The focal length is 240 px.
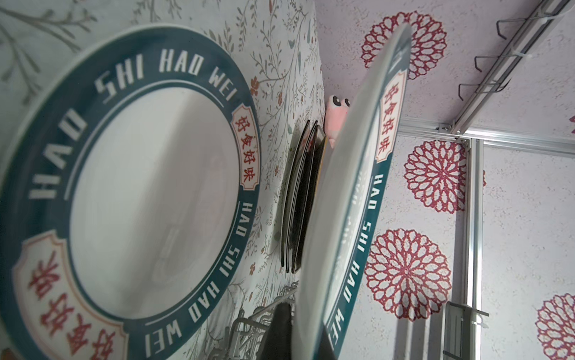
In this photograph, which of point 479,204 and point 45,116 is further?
point 479,204

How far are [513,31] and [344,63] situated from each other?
1.034 feet

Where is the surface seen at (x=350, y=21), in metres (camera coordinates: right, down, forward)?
(0.129, -0.303, 0.482)

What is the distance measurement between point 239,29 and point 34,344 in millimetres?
208

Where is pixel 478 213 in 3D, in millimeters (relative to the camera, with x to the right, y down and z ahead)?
(476, 78, 568)

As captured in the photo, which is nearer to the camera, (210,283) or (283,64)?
(210,283)

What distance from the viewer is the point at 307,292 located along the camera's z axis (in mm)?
68

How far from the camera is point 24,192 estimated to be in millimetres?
75

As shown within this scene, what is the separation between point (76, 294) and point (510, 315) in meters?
0.773

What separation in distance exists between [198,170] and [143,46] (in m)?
0.076

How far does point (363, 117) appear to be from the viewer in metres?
0.071

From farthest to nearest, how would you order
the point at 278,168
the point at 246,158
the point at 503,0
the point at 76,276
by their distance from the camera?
the point at 503,0 > the point at 278,168 > the point at 246,158 > the point at 76,276

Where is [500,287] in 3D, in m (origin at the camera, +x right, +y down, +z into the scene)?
(0.507, 0.241, 0.541)

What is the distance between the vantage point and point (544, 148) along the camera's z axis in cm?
60.2

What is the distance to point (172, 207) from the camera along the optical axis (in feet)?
0.480

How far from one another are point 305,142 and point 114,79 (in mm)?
284

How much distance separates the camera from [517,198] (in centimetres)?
59.4

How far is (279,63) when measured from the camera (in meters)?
0.290

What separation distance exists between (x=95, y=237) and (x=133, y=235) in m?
0.019

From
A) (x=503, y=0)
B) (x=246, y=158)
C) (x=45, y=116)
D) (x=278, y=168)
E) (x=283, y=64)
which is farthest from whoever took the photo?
(x=503, y=0)

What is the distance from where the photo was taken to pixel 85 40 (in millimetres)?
99

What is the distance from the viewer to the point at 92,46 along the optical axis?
0.101m

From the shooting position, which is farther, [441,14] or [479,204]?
[479,204]
